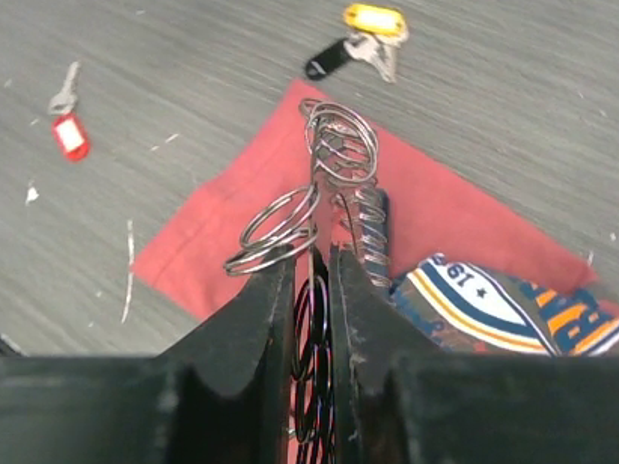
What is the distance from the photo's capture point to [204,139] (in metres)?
0.474

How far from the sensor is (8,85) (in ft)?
1.753

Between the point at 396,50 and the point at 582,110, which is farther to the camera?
the point at 396,50

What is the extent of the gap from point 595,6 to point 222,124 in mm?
304

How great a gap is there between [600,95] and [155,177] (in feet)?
1.120

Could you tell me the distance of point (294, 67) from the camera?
0.475 meters

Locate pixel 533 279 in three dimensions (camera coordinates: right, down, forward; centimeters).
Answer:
(14.5, 3.1, 38.3)

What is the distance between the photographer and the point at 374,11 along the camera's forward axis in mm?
468

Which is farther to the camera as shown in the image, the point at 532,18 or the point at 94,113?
the point at 94,113

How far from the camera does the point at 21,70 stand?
53.6 cm

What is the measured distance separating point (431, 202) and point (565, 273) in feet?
0.323

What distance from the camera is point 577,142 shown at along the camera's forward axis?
0.409 meters

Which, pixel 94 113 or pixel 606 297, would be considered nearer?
pixel 606 297

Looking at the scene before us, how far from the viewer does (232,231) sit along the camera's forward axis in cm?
41.9

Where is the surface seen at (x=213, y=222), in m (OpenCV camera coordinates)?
(-0.068, -0.007, 0.422)

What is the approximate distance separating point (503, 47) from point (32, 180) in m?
0.398

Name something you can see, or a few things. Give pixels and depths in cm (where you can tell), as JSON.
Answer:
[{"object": "keyring", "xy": [336, 145]}, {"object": "red key", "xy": [70, 134], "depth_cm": 50.0}, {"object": "dark-red cloth bag", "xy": [238, 213], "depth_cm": 42.3}]

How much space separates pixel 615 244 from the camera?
0.384 meters
